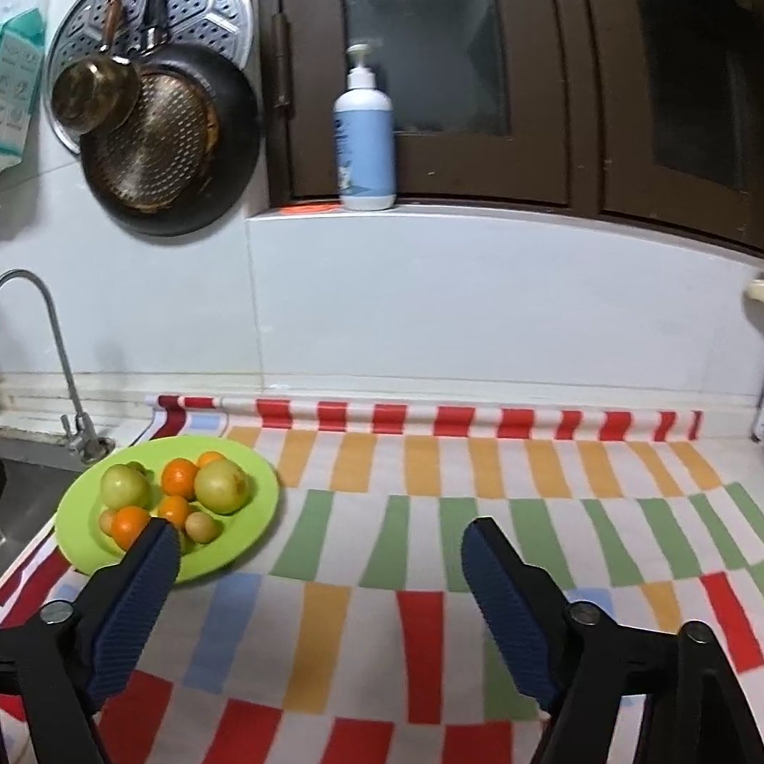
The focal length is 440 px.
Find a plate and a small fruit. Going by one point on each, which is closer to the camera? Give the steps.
Plate: pixel (85, 545), depth ≈ 33.2 cm
Small fruit: pixel (220, 484), depth ≈ 37.2 cm
Compare the depths: 33.2 < 37.2
Closer: plate
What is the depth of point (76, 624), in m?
0.069
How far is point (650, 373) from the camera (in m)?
0.433
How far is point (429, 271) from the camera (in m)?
0.438
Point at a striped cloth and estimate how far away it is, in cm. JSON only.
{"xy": [320, 688], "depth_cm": 23.8}
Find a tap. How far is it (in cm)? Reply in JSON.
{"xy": [85, 442], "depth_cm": 49.9}
